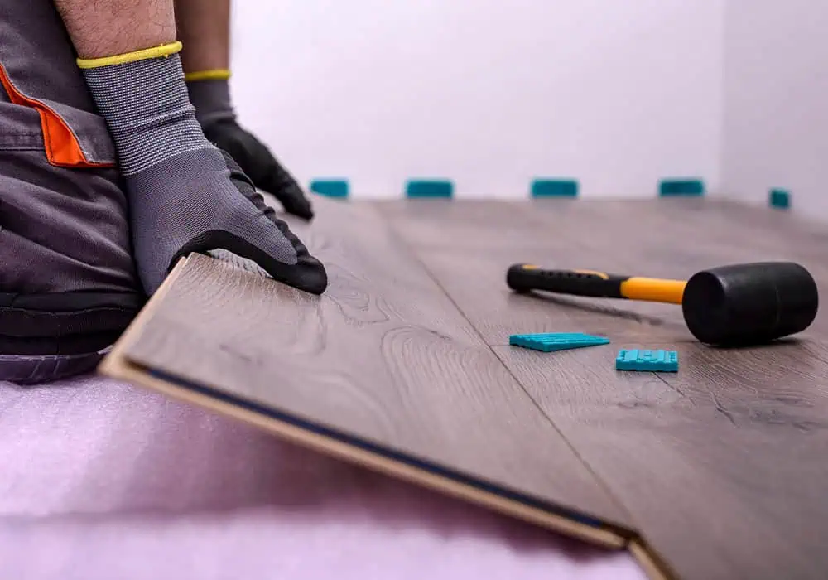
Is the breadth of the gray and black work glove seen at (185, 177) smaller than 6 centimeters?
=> nope
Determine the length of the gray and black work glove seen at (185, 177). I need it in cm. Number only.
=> 23.3
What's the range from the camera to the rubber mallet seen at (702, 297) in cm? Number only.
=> 103.4
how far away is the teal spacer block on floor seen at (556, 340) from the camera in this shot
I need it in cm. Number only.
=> 103.9
